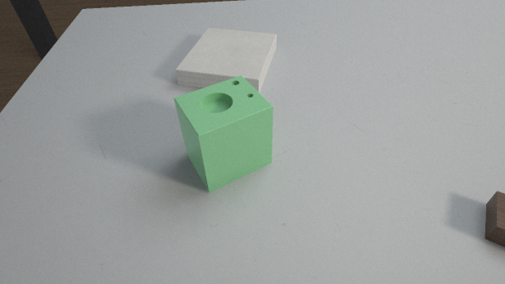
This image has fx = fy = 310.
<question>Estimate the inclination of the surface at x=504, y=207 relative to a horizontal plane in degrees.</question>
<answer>0 deg</answer>
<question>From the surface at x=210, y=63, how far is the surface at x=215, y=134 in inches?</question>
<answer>7.6 in</answer>
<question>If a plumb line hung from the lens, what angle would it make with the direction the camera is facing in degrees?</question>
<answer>44 deg</answer>
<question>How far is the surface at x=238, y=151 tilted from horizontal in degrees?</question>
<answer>90 deg</answer>
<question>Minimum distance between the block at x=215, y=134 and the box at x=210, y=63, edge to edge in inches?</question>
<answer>2.7 in</answer>
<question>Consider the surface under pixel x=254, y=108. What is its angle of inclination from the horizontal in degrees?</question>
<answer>2 deg</answer>
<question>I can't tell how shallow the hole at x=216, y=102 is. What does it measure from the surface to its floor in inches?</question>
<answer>0.4 in</answer>
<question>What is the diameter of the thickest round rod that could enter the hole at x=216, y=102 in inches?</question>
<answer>1.1 in</answer>
